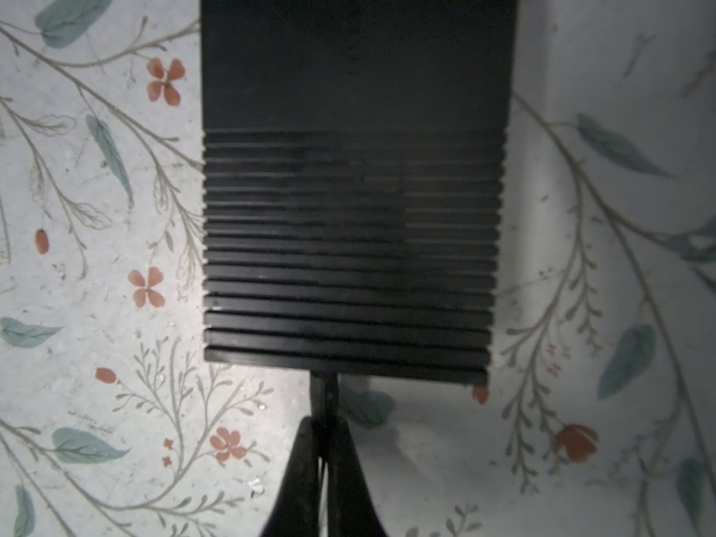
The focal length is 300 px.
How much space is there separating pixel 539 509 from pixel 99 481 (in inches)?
6.09

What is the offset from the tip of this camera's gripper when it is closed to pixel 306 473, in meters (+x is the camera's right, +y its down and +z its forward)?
(0.000, -0.004, -0.025)

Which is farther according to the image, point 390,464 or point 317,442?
point 390,464

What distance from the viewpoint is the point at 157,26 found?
0.085 metres

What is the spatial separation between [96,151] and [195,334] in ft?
0.215

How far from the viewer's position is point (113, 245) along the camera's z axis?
0.308ft

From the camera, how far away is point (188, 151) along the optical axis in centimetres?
8.9

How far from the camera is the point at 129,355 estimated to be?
0.099 m

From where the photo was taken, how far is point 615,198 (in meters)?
0.090

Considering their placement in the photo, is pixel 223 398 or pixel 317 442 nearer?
pixel 317 442

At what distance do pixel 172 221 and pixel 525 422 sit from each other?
0.412ft

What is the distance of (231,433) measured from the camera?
4.02 inches

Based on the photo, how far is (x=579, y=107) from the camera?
87 mm

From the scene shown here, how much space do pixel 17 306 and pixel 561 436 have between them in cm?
18.9

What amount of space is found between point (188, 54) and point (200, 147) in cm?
2.6

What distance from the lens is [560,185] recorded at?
0.293 ft

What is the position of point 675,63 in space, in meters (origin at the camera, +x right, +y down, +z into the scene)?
(0.079, -0.049, 0.085)

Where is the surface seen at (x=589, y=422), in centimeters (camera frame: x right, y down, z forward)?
(6.7, 4.2, 9.9)

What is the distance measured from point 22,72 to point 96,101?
0.094ft

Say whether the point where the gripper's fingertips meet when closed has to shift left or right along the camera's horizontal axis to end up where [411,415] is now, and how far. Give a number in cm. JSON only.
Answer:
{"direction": "right", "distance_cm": 2.8}

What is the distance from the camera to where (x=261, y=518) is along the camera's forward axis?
0.349 feet

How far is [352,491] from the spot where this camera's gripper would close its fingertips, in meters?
0.031

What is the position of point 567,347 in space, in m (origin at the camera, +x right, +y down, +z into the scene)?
(0.060, 0.021, 0.096)

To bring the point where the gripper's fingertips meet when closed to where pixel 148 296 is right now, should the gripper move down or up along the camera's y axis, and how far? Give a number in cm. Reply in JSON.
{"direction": "up", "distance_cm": 4.0}
